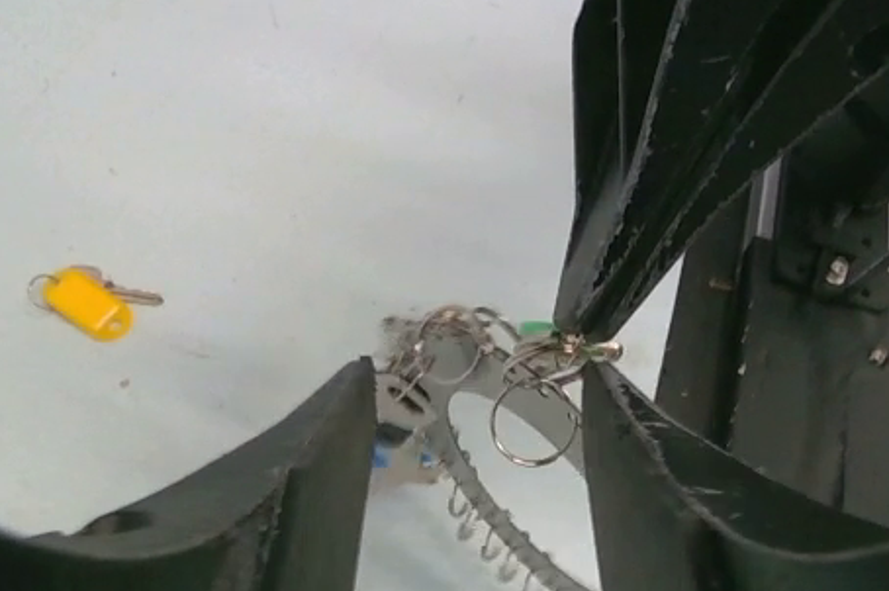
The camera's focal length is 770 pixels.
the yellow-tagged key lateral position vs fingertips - left by 199 mm
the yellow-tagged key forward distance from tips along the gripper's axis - 154 mm
